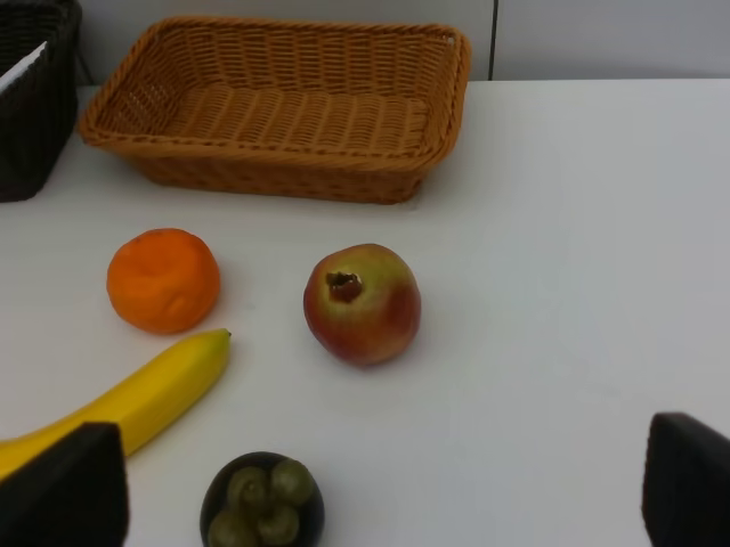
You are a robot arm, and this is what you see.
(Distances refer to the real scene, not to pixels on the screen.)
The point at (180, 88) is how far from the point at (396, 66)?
Approx. 211 millimetres

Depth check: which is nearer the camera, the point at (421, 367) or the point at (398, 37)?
The point at (421, 367)

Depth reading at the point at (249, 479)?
Approx. 339 millimetres

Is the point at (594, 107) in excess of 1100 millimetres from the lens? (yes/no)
No

